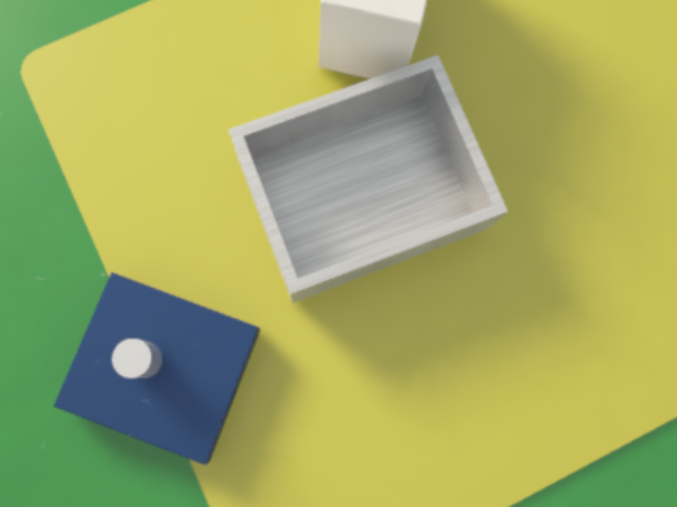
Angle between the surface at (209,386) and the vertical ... 90°
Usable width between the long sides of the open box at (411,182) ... 6.0 cm
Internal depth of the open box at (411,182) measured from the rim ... 2.8 cm
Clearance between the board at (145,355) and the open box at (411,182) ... 1.7 cm
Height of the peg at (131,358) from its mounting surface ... 2.1 cm
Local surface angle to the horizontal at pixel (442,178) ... 0°
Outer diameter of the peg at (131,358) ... 1.4 cm
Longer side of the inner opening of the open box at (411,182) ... 8.0 cm
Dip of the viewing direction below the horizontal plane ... 80°
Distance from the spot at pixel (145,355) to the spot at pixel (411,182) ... 13.1 cm
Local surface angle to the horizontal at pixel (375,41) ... 90°
